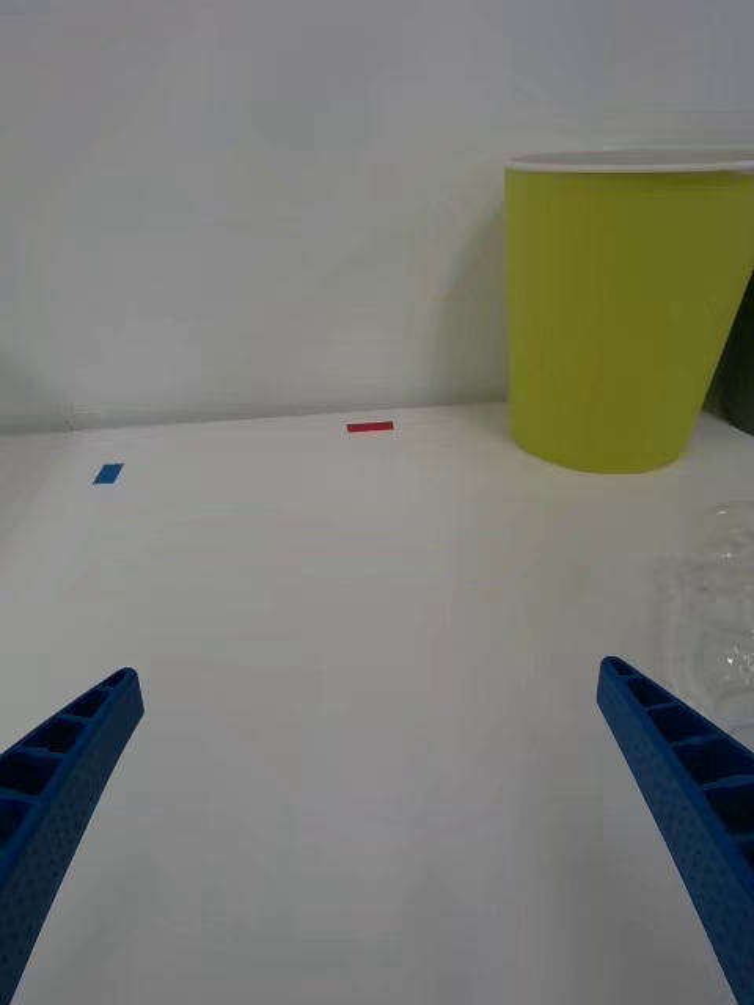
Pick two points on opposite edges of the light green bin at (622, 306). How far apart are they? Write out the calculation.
Real size ≈ 27.9 cm
Edge pixels: (629, 153), (629, 473)
Apparent size = 473 − 153 = 320 px
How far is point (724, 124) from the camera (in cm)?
53.7
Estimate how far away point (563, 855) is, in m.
0.251
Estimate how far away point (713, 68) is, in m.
0.514
